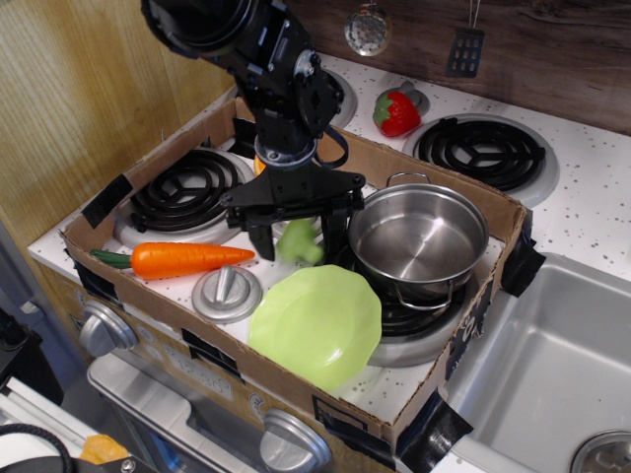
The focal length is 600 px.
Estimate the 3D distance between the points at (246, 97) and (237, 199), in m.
0.084
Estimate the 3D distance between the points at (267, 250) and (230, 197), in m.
0.054
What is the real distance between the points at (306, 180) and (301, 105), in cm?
7.0
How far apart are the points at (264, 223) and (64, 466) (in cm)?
20.7
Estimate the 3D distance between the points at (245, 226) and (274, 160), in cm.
6.9
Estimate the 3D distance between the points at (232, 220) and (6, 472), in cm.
21.3
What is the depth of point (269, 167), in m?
0.383
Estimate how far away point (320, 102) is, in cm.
35.3
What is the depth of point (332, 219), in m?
0.426
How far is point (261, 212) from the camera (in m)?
0.430
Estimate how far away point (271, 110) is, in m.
0.350
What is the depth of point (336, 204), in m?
0.425
